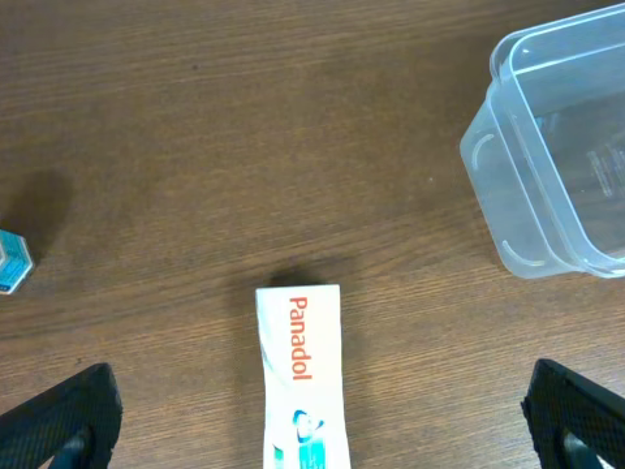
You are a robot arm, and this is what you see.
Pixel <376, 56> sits 32cm from the camera.
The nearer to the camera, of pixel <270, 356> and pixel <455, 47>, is pixel <270, 356>.
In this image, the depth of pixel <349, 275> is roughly 28cm.
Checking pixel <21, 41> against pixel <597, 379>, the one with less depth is pixel <597, 379>.
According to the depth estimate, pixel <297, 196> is 30cm from the camera.
